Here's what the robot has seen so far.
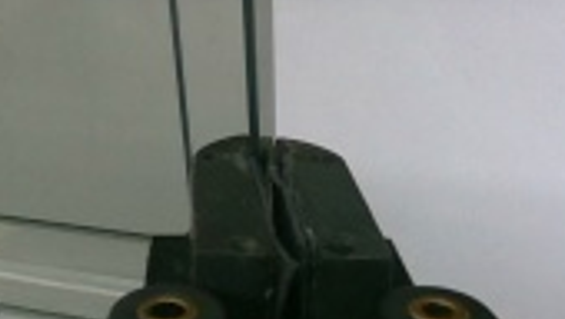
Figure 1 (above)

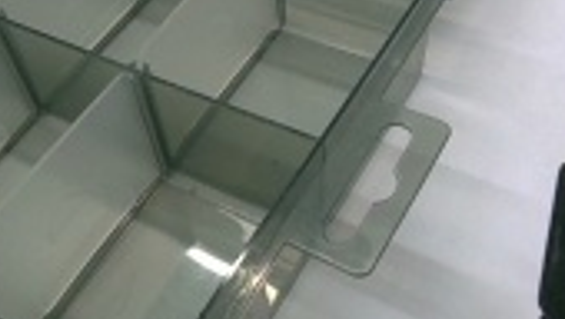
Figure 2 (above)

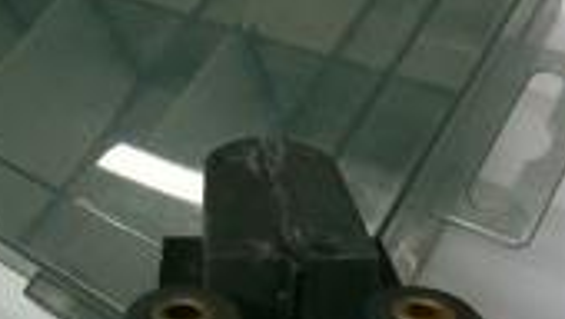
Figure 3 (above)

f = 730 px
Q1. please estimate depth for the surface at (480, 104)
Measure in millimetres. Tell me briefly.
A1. I'd estimate 135 millimetres.

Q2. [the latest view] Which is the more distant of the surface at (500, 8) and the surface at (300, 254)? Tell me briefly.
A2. My answer is the surface at (500, 8).

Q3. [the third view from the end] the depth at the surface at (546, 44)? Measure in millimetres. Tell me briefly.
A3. The depth is 198 millimetres.

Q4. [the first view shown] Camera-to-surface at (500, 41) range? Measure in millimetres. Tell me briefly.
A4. The surface at (500, 41) sits about 200 millimetres away.

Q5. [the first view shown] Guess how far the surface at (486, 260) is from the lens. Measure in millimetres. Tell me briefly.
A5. It's roughly 165 millimetres from the lens.

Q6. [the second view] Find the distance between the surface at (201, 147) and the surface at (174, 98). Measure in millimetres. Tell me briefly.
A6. I'd say 18 millimetres.

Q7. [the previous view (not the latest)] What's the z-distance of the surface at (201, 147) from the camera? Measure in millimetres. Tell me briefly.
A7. 177 millimetres from the camera.

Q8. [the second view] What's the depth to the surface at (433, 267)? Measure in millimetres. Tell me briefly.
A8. 178 millimetres from the camera.

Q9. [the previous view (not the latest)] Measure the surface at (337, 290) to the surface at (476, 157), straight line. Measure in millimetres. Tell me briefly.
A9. I'd say 53 millimetres.

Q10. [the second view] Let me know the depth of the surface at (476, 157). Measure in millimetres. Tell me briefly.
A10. It's 196 millimetres away.

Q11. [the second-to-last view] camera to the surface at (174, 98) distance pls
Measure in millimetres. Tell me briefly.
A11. Around 163 millimetres.

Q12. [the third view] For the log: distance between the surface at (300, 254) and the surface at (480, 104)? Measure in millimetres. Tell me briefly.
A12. About 69 millimetres, straight-line.

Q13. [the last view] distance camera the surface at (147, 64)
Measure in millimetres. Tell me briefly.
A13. Roughly 194 millimetres from the viewpoint.

